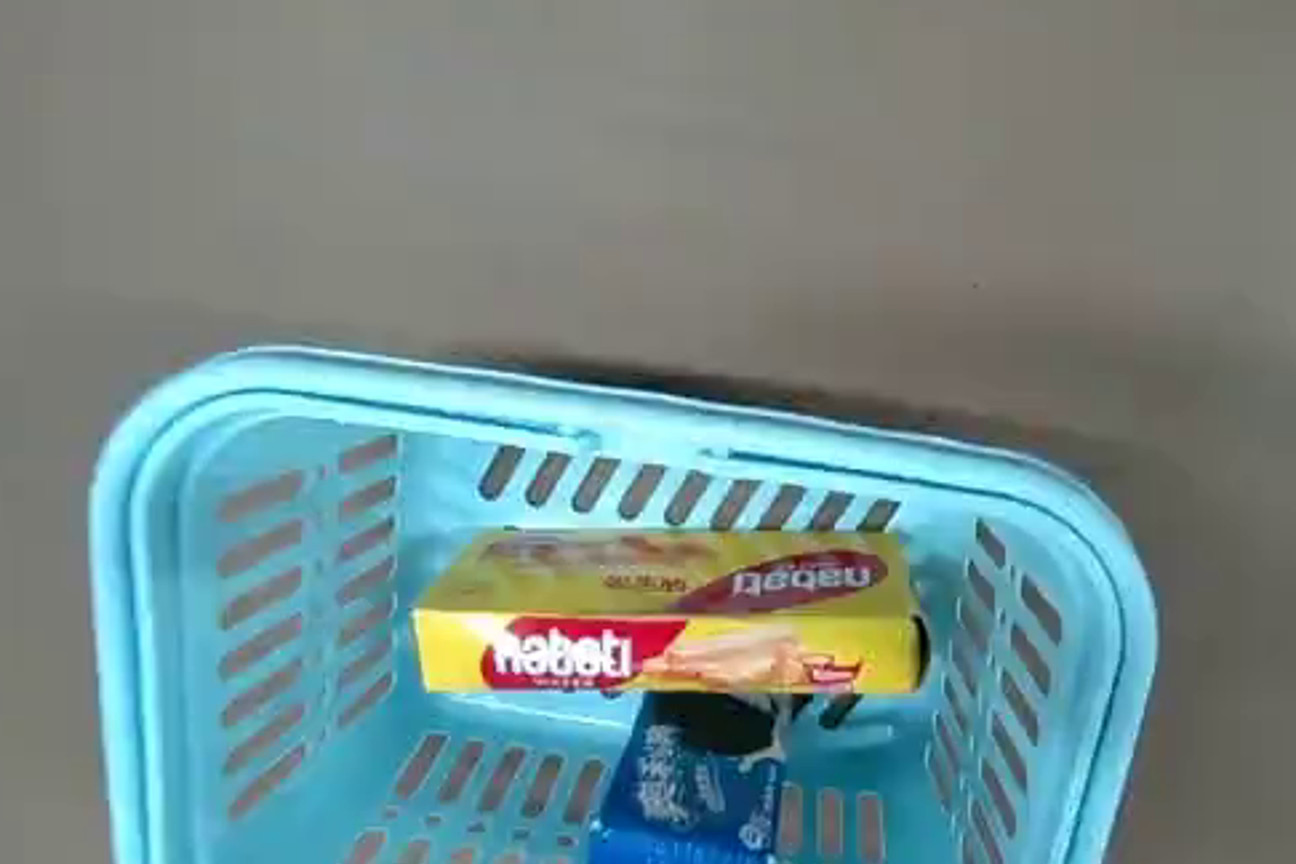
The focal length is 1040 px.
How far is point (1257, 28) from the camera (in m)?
0.416
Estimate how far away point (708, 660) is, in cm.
40.3
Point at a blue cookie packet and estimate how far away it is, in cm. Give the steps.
Location: (681, 830)
Edges: (592, 821), (771, 847)
Span in the image = √((771 − 592)² + (847 − 821)²) = 181 px
True span ≈ 6.0 cm
Distance from the camera = focal length × true span / span in the image = 1040 × 6.0 / 181 = 34.5 cm
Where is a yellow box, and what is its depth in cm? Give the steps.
Location: (796, 612)
Edges: (414, 612), (918, 612)
Span in the image = 918 − 414 = 504 px
True span ≈ 19.7 cm
Distance from the camera = focal length × true span / span in the image = 1040 × 19.7 / 504 = 40.7 cm
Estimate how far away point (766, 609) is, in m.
0.412
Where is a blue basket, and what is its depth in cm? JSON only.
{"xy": [286, 492], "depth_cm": 37.7}
